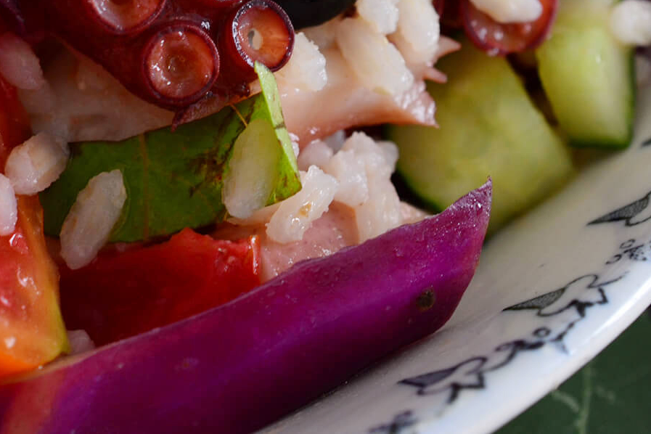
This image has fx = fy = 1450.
[request] I need the width of the cucumber chunk @ 482,140. In mm, please. Reply in plain English.
[reply] Probably around 19 mm.
[request] How far is the cucumber chunk @ 482,140 from me, looking through this camera, in mm? Reply in plain English.
[reply] About 183 mm from the camera.
